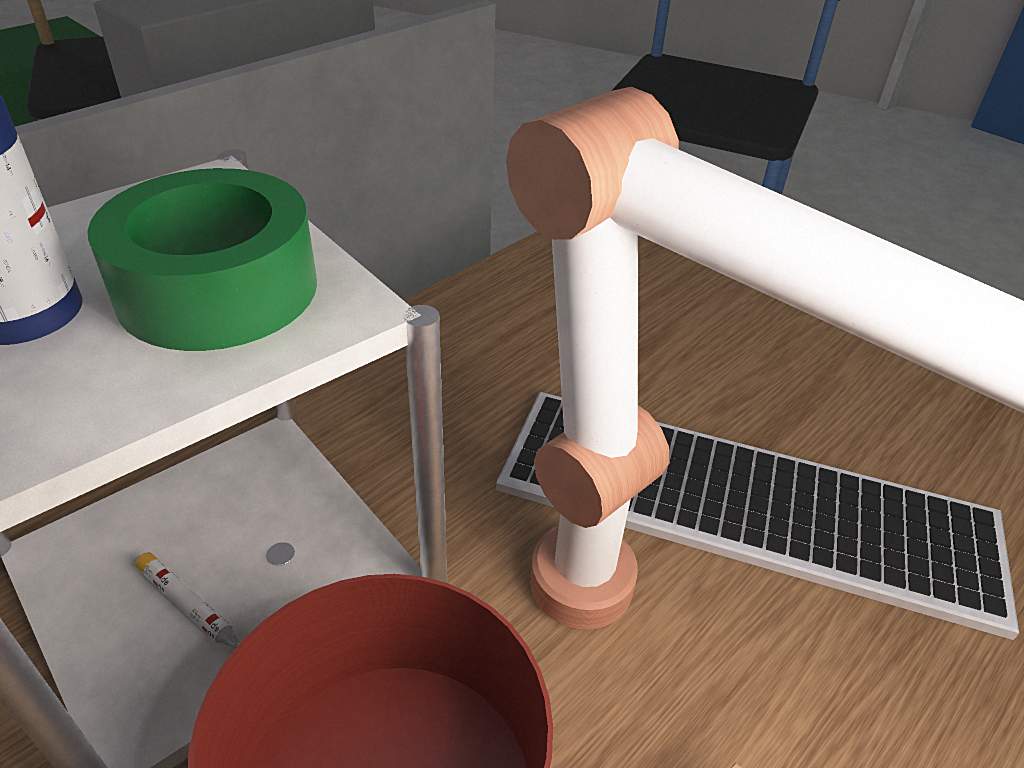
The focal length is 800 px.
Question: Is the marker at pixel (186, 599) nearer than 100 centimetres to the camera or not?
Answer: yes

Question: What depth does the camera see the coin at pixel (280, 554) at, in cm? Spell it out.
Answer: sixty-four centimetres

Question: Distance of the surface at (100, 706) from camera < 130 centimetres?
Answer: yes

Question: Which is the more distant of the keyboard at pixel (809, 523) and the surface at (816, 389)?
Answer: the surface at (816, 389)

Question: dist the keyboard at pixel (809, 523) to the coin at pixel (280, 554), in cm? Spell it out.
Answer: forty-five centimetres

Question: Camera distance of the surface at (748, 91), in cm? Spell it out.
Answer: one hundred eighty-seven centimetres

